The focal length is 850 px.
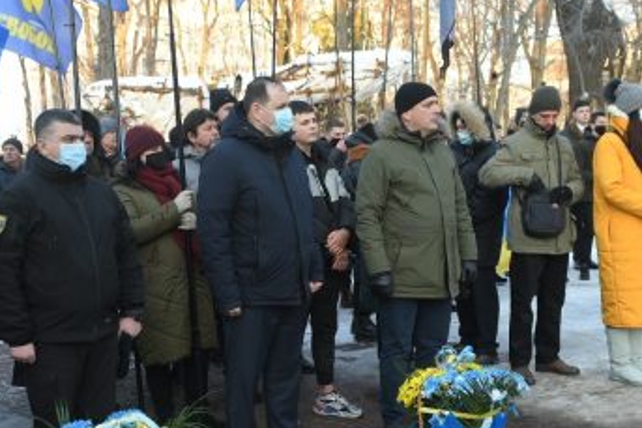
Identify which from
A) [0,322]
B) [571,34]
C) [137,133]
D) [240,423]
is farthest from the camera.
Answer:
[571,34]

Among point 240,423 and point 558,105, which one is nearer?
point 240,423

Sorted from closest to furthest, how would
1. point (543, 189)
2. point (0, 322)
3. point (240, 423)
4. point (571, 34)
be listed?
point (0, 322) < point (240, 423) < point (543, 189) < point (571, 34)

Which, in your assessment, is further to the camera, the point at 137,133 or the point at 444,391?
the point at 137,133

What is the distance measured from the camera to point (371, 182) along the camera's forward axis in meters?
5.19

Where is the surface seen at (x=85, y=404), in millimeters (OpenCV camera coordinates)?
(-1161, 939, 4080)

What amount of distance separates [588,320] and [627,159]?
2.96m

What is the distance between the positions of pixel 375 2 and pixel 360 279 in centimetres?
2363

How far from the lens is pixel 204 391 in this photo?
5856 mm

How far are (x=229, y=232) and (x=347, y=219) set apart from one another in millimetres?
1638

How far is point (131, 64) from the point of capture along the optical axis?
30001 mm

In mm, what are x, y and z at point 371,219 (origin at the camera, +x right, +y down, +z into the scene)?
(302, 36, 5158)

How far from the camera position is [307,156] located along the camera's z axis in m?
5.84

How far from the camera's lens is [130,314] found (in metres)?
4.19

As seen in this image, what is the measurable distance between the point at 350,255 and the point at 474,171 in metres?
1.29

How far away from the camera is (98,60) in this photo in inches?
1053

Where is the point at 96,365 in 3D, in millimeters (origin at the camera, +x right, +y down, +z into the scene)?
(-1099, 741, 4066)

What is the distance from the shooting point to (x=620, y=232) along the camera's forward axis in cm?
622

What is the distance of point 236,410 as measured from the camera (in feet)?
14.6

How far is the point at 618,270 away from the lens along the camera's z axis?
624 cm

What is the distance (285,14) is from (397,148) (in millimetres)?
21647

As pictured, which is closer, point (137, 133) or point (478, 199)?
point (137, 133)

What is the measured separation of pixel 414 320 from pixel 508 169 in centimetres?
163
